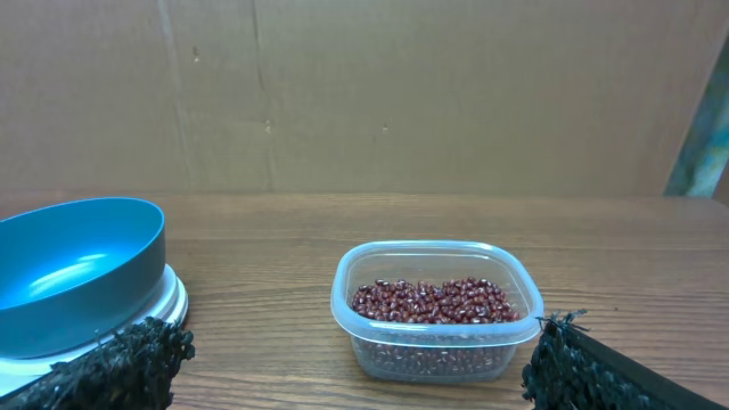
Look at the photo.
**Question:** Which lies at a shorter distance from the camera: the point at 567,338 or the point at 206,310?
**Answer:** point at 567,338

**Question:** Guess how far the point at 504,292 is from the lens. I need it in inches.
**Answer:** 12.8

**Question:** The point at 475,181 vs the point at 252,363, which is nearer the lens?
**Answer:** point at 252,363

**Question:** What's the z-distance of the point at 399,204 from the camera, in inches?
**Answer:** 23.6

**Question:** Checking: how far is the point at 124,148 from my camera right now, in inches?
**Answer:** 24.9

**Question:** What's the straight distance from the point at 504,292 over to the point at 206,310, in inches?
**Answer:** 11.4

